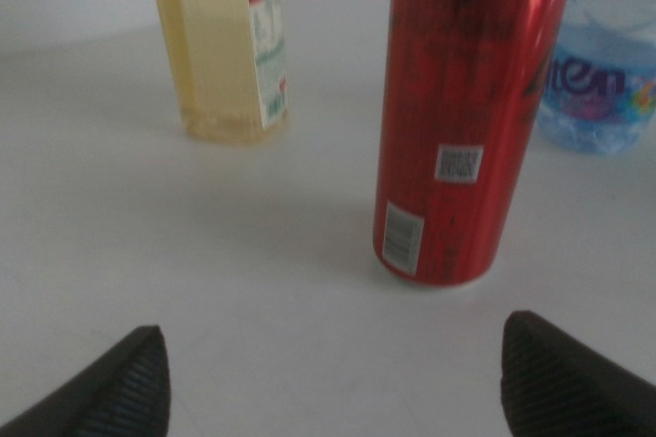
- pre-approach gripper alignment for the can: Right by 43 millimetres / up by 24 millimetres.
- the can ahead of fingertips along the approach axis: 87 millimetres.
